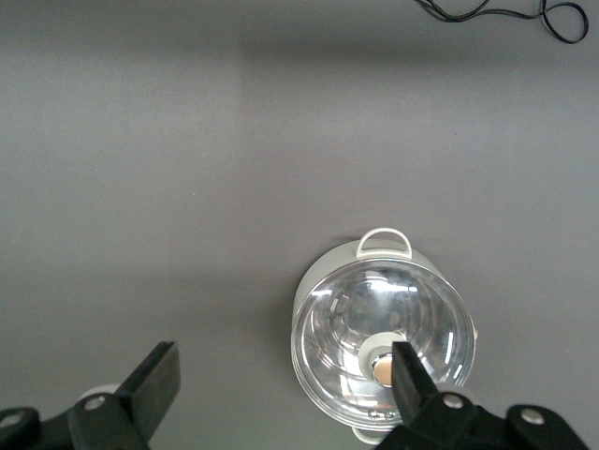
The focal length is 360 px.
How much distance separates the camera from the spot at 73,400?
~64.3 centimetres
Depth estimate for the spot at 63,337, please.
~62.9 centimetres
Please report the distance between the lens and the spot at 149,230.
~59.8 centimetres
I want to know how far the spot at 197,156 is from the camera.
~57.8 centimetres
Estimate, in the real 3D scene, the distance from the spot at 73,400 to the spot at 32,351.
~11.4 centimetres
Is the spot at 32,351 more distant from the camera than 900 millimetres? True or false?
false
